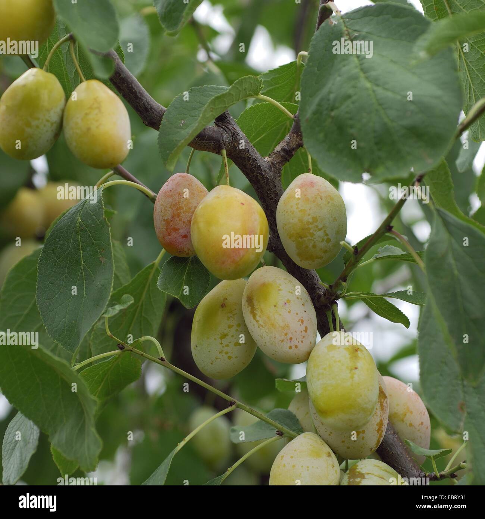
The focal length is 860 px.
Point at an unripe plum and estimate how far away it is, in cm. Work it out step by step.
Location: (343, 382)
Endpoints: (333, 332), (351, 429)
Size in pixels = √((351 − 333)² + (429 − 332)²) = 99 px
True size ≈ 4.3 cm
Distance = focal length × true size / size in pixels = 860 × 4.3 / 99 = 37.4 cm
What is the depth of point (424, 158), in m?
0.340
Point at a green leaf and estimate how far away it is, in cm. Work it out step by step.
Location: (377, 96)
Endpoints: (377, 5), (377, 179)
Size in pixels = 179 − 5 = 174 px
True size ≈ 7.2 cm
Distance = focal length × true size / size in pixels = 860 × 7.2 / 174 = 35.6 cm
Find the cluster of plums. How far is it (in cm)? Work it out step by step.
Location: (285, 328)
Endpoints: (182, 173), (371, 481)
Size in pixels = √((371 − 182)² + (481 − 173)²) = 361 px
True size ≈ 16.6 cm
Distance = focal length × true size / size in pixels = 860 × 16.6 / 361 = 39.5 cm
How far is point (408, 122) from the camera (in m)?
0.346
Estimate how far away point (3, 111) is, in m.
0.375
